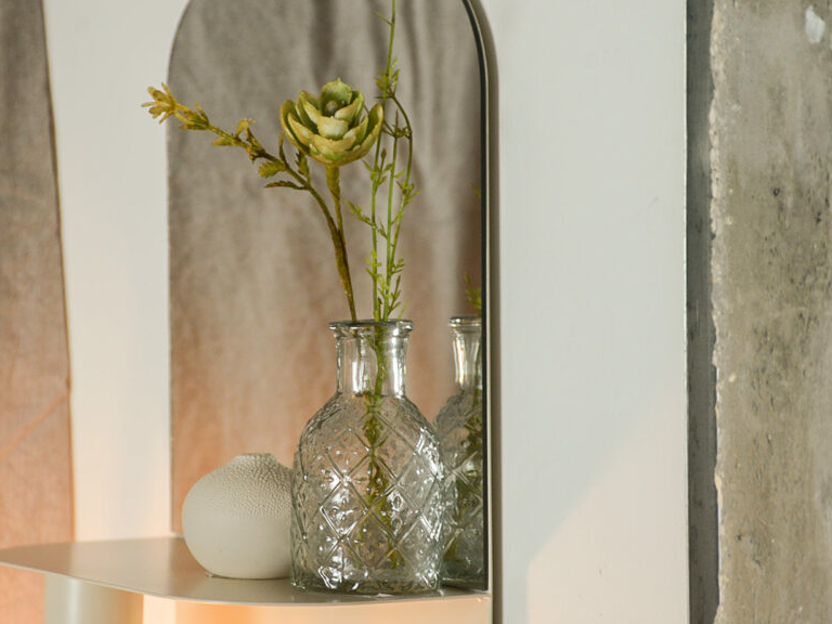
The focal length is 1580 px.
the arched mirror depth estimate (centimetres): 116.0
the green artichoke flower @ [332, 125] distance to camera (centimetres): 109.7
the arched mirror @ [281, 230] ↔ the vase rim @ [372, 324] distance (centimetres): 12.7
dist the green artichoke flower @ [332, 125] to the white ceramic vase @ [239, 519] (centimetres): 27.9
